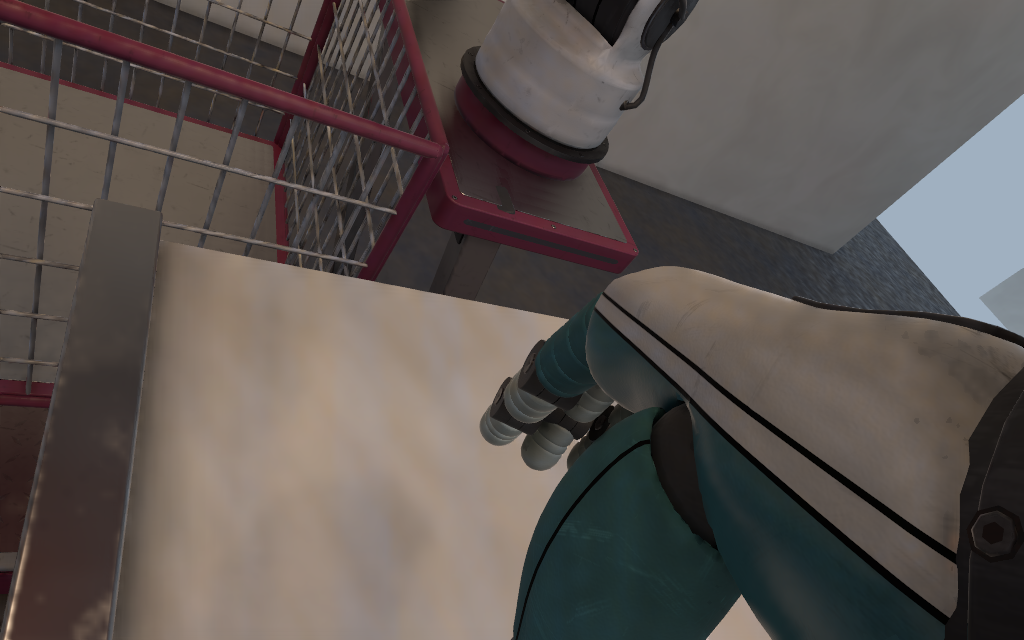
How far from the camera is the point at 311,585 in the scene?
26.7 cm

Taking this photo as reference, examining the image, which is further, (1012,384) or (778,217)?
(778,217)

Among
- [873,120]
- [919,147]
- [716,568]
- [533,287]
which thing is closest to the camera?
[716,568]

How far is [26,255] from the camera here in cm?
66.6

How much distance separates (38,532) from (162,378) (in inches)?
3.54

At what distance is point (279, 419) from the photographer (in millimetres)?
308

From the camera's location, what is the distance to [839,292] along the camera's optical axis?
363.4cm

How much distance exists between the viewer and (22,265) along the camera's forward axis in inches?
25.85

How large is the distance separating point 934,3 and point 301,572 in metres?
3.426

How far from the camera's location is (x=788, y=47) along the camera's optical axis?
8.872 feet

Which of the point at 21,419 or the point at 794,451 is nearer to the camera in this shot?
the point at 794,451

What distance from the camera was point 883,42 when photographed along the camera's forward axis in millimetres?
2810

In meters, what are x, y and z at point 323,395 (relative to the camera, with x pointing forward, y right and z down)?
(0.330, -0.098, 0.039)

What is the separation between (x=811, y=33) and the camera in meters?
2.677

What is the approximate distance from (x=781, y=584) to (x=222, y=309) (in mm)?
323

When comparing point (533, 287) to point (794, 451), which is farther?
point (533, 287)

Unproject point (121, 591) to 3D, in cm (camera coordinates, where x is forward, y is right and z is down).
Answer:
(23.1, -14.3, 9.9)

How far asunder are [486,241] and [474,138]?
4.25 inches

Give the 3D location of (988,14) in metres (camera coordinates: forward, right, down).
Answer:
(2.833, 2.134, -1.368)

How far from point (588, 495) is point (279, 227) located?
0.878 meters

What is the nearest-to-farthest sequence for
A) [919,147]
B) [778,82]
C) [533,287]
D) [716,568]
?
[716,568] < [533,287] < [778,82] < [919,147]

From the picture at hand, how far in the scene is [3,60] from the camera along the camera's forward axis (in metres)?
1.504

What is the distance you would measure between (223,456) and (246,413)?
2.5 centimetres
